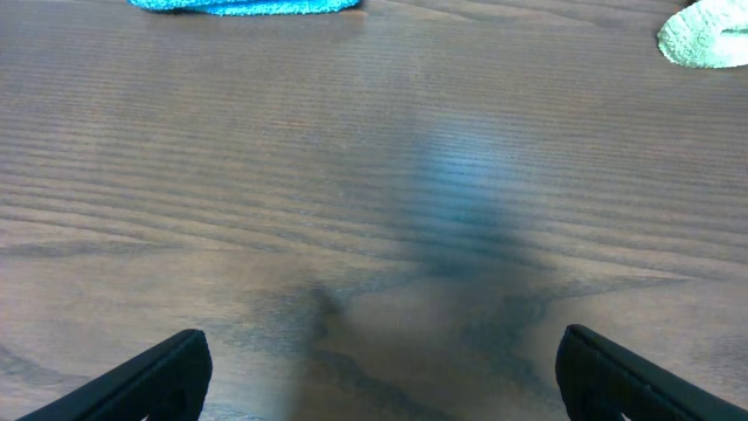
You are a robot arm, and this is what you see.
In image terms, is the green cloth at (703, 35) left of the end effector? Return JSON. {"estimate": false}
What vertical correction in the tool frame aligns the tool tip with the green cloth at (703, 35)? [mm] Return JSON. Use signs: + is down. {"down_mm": -67}
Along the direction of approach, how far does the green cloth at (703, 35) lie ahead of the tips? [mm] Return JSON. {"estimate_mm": 193}
